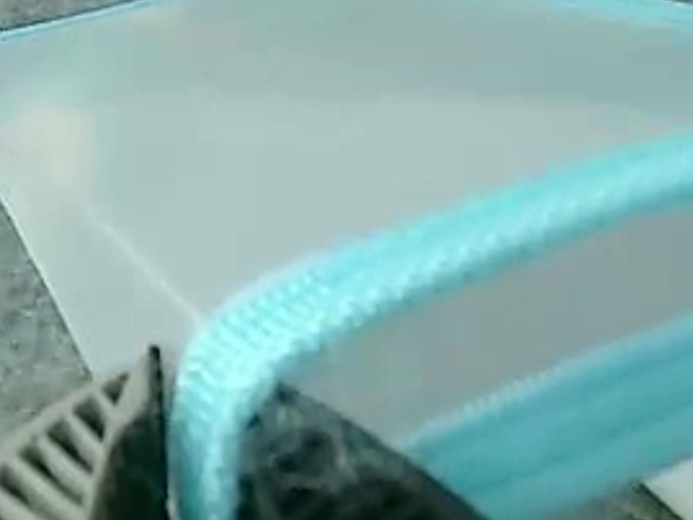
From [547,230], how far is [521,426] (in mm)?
24

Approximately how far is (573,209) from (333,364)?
0.101ft

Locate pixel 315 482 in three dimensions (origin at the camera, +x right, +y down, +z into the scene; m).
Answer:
(-0.003, 0.020, 0.107)

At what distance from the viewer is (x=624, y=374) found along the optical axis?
0.443ft

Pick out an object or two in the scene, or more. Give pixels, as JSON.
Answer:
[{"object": "pouch", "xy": [379, 148]}]

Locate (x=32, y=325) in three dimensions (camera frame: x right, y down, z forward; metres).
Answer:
(-0.075, 0.016, 0.275)

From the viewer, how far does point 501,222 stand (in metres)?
0.122

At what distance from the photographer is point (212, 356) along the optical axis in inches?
4.42

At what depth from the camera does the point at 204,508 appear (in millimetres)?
112

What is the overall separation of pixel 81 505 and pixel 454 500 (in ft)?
0.106

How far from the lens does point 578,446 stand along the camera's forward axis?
13.6 centimetres

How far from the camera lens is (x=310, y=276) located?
4.61 inches

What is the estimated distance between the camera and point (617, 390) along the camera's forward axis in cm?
13.5

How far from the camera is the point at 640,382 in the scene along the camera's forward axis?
136mm
